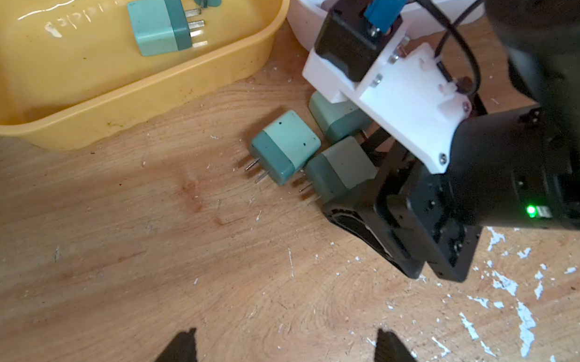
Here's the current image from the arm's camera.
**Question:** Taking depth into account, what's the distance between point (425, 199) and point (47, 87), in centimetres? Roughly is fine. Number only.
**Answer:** 30

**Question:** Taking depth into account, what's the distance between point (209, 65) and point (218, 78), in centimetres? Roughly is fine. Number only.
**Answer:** 3

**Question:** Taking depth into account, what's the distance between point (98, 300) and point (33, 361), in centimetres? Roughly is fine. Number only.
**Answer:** 5

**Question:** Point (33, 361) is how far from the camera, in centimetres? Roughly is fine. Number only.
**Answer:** 21

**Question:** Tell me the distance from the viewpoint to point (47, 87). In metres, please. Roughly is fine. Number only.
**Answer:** 0.26

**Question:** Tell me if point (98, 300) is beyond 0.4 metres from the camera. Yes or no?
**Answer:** no

